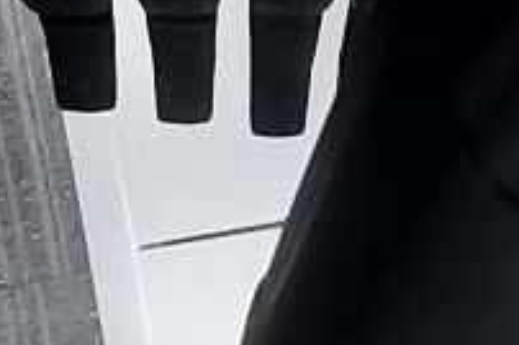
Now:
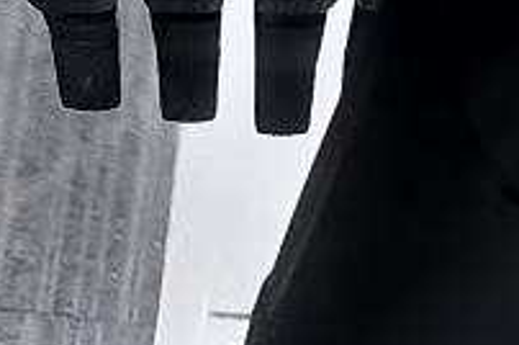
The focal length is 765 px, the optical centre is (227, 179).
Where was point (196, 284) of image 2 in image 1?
[118, 225]
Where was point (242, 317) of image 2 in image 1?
[172, 244]
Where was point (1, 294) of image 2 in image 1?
out of view
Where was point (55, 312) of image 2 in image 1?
out of view
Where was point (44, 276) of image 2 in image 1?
out of view
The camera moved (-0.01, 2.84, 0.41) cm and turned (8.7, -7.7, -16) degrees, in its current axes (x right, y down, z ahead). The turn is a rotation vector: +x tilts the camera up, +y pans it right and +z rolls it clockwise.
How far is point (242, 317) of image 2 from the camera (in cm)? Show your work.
In image 1: (172, 244)
Lens distortion: small
Corrected for the turn = (172, 244) rotated by (-8.7, 7.7, 16) degrees = (241, 358)
Parallax in y = 358 − 317 = 41 px
Pixels from centre = 358 − 179 = 179 px
Depth = (focal length × move down − pixels from centre × move ahead) ÷ parallax = (765 × 2.84 − 179 × 0.41) ÷ 41 = (2172.6 − 73.39) ÷ 41 = 2099.21 ÷ 41 = 51.2 cm
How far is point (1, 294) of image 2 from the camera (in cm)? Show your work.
In image 1: out of view, so can't triangulate
Depth ≈ 59.4 cm
